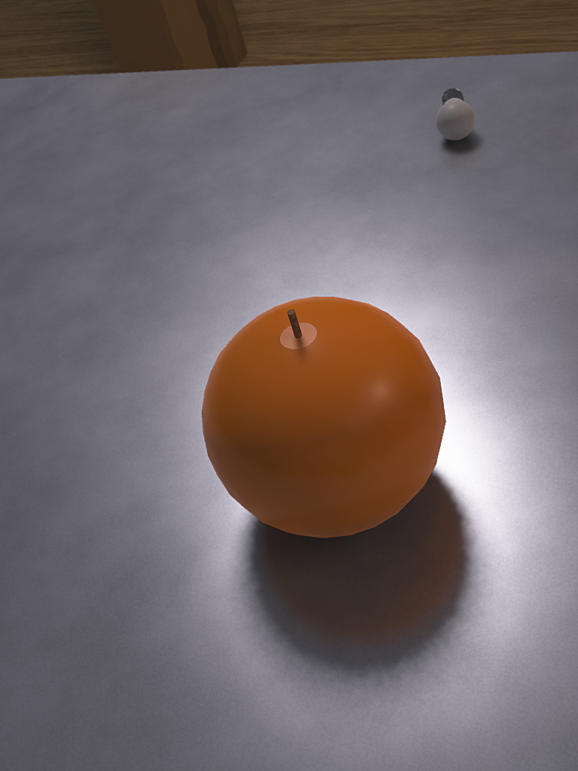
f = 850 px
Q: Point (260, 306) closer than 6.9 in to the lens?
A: No
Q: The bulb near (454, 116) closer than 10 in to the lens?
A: No
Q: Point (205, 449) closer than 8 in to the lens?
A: No
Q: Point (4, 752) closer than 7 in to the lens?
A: No
